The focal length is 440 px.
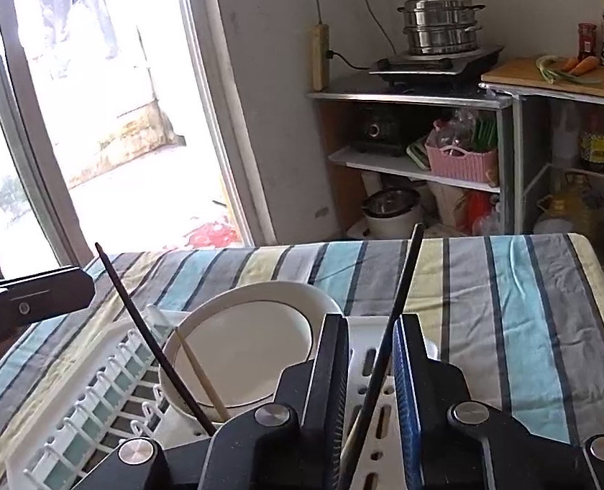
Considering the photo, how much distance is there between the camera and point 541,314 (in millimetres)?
384

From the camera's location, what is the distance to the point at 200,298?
0.546 m

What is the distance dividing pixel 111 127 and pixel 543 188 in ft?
9.460

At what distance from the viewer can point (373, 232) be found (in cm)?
169.7

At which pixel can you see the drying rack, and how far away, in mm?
[83,426], 366 mm

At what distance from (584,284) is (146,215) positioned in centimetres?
261.6

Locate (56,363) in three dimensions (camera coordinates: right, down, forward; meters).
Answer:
(-0.317, 0.153, 0.490)

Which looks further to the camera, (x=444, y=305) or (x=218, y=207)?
(x=218, y=207)

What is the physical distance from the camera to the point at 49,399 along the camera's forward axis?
418mm

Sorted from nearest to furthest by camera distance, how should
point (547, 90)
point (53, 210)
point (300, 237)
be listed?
1. point (547, 90)
2. point (53, 210)
3. point (300, 237)

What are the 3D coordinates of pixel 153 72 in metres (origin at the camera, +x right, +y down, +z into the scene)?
(-1.155, -1.269, 3.037)

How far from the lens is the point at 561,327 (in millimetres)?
361

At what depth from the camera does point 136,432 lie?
368mm

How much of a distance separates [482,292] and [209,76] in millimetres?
1198

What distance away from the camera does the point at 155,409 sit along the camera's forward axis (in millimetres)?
385

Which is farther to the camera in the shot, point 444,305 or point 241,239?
point 241,239

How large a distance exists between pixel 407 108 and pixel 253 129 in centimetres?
53.5

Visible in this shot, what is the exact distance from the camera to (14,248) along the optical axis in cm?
113.1
